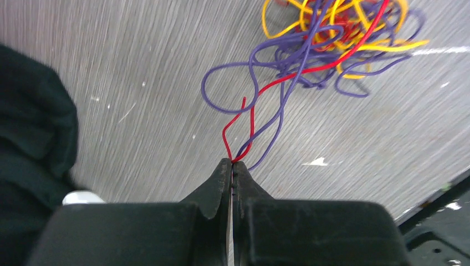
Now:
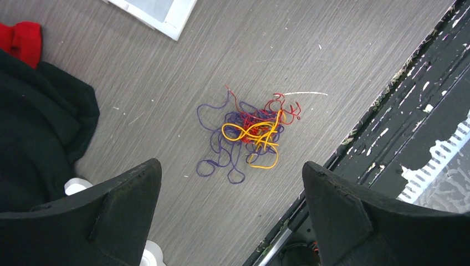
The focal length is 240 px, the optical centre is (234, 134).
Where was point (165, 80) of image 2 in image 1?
[157, 47]
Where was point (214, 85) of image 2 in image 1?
[242, 50]
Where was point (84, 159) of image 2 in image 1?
[78, 166]
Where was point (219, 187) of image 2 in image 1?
hidden
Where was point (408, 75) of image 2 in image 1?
out of view
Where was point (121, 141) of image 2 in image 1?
[115, 144]
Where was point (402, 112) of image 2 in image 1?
out of view
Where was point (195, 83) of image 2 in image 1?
[208, 50]
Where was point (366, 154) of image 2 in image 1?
out of view
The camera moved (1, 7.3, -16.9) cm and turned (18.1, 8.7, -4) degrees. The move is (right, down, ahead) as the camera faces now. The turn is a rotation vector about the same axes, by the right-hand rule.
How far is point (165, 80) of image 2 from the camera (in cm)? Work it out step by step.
In image 1: (157, 47)
Lens distortion: small
With the camera's turn undone = (157, 47) rotated by (-18.1, -8.7, 4) degrees = (125, 118)
Shift in x = 125 - 165 = -40 px
Pixels from centre = 125 - 234 = -109 px
Depth = (focal length * move right - pixels from centre * move ahead) / shift = (240 * 1 - (-109) * (-16.9)) / (-40) = (240 - 1842.1) / (-40) = -1602.1 / (-40) = 40.1 cm
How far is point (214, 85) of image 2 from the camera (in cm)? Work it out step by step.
In image 1: (242, 50)
Lens distortion: small
With the camera's turn undone = (242, 50) rotated by (-18.1, -8.7, 4) degrees = (209, 128)
Shift in y = 128 - 85 = 43 px
Pixels from centre = 128 - 134 = -6 px
Depth = (focal length * move down - pixels from centre * move ahead) / shift = (240 * 7.3 - (-6) * (-16.9)) / 43 = (1752 - 101.4) / 43 = 1650.6 / 43 = 38.4 cm
